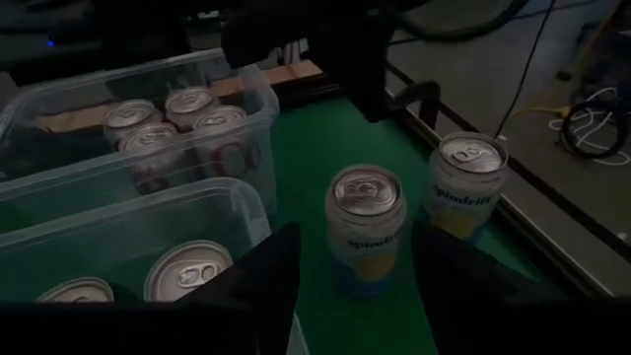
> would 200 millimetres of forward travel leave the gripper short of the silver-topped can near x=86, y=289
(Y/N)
N
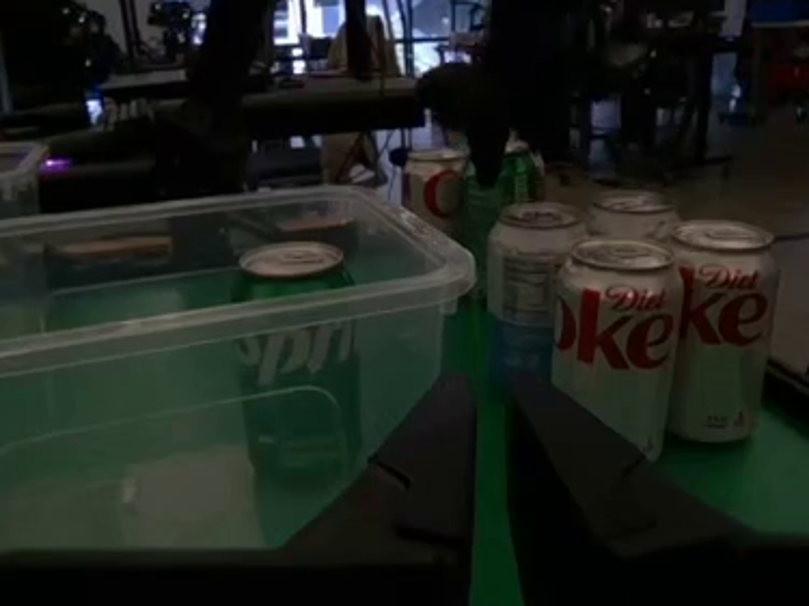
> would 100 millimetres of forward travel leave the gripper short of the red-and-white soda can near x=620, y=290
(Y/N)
Y
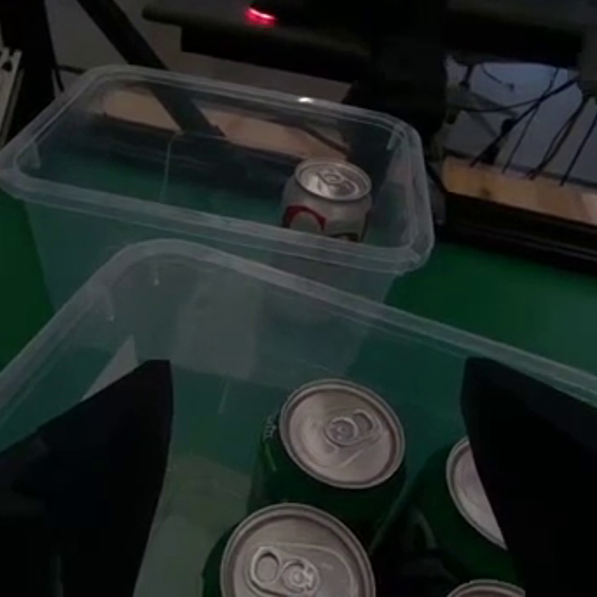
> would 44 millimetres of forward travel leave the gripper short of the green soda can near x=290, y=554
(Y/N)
Y
